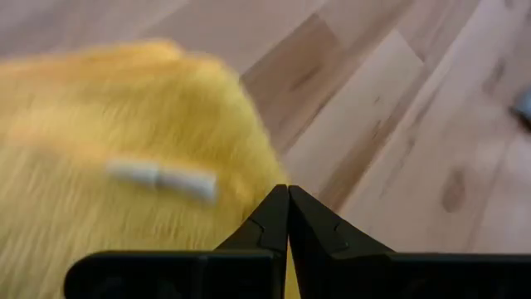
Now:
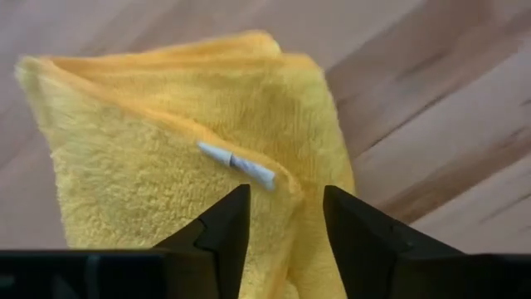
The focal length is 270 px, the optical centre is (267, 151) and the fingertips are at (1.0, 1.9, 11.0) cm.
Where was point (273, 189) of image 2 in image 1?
[216, 202]
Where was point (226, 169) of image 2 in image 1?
[151, 192]
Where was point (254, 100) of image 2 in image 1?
[167, 112]
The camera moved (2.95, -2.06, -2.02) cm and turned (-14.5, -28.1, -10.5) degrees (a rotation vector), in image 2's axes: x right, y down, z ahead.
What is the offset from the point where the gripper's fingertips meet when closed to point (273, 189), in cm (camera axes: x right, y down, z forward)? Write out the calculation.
In image 1: (216, 202)
Lens distortion: small
With the camera's turn undone = (216, 202) rotated by (14.5, 28.1, 10.5) degrees = (349, 135)
Parallax in x = 349 − 273 = 76 px
Pixels from centre = 349 − 267 = 82 px
Depth = (focal length × move right − pixels from centre × move ahead) ÷ parallax = (270 × 2.95 − 82 × (-2.02)) ÷ 76 = (796.5 − (-165.64)) ÷ 76 = 962.14 ÷ 76 = 12.7 cm
Right of the camera = (x − centre x) × depth ÷ focal length = (273 − 267) × 12.7 ÷ 270 = 0.3 cm
Down from the camera = (y − centre y) × depth ÷ focal length = (189 − 151) × 12.7 ÷ 270 = 1.8 cm
Offset = (right, down, depth) − fingertips = (0.3, 1.8, 12.7) − (1.0, 1.9, 11.0) = (-0.7, -0.1, 1.7) cm
Would closing now pinch that exact spot? no
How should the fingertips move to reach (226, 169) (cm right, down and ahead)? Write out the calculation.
In image 1: (151, 192)
Lens distortion: small
With the camera's turn undone = (151, 192) rotated by (14.5, 28.1, 10.5) degrees = (291, 113)
Parallax in x = 291 − 226 = 65 px
Pixels from centre = 291 − 267 = 24 px
Depth = (focal length × move right − pixels from centre × move ahead) ÷ parallax = (270 × 2.95 − 24 × (-2.02)) ÷ 65 = (796.5 − (-48.48)) ÷ 65 = 844.98 ÷ 65 = 13.0 cm
Right of the camera = (x − centre x) × depth ÷ focal length = (226 − 267) × 13.0 ÷ 270 = -2.0 cm
Down from the camera = (y − centre y) × depth ÷ focal length = (169 − 151) × 13.0 ÷ 270 = 0.9 cm
Offset = (right, down, depth) − fingertips = (-2.0, 0.9, 13.0) − (1.0, 1.9, 11.0) = (-3.0, -1.0, 2.0) cm
Would closing now pinch that exact spot? no
